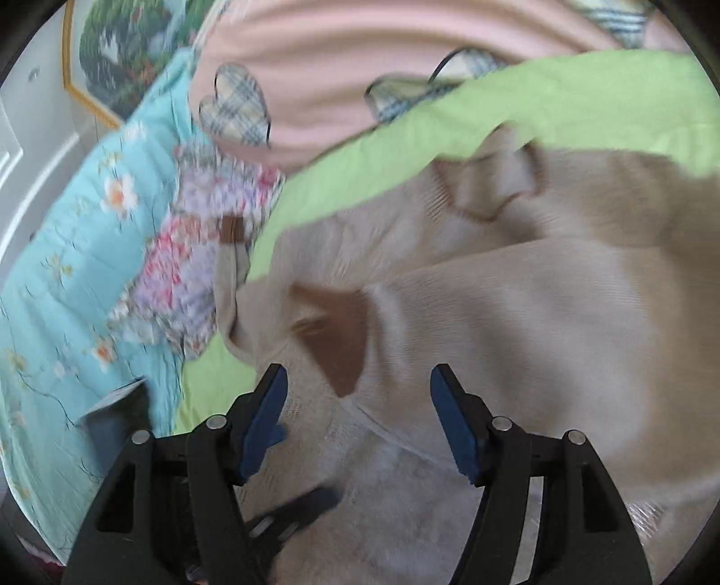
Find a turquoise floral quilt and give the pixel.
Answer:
(59, 279)

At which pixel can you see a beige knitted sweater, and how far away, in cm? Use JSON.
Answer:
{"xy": [562, 324], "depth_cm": 12.5}

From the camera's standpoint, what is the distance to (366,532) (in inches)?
5.25

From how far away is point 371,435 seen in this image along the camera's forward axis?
179 millimetres

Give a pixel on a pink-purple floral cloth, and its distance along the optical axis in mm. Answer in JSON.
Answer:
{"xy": [194, 251], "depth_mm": 474}

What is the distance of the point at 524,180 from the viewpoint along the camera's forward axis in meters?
0.161

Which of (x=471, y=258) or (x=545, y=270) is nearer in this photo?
(x=545, y=270)

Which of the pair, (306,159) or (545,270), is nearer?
(545,270)

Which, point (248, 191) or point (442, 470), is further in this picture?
point (248, 191)

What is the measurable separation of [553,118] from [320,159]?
38.6 centimetres

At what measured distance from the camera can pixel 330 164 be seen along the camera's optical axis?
41.9 centimetres

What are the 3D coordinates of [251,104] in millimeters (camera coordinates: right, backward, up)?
(-191, -386, 348)

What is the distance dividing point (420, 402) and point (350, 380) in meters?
0.066

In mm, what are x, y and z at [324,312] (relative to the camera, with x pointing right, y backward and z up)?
(-32, -274, -18)

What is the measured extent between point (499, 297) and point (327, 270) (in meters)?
0.190

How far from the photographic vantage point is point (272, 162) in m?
0.516

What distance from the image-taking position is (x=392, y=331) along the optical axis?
0.693ft

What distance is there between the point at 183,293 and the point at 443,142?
51.0cm

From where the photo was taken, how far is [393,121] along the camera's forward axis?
0.354m

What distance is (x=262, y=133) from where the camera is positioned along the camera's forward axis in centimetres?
44.5

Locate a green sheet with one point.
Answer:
(585,99)

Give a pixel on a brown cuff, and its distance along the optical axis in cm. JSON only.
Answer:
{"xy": [338, 346], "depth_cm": 24.2}
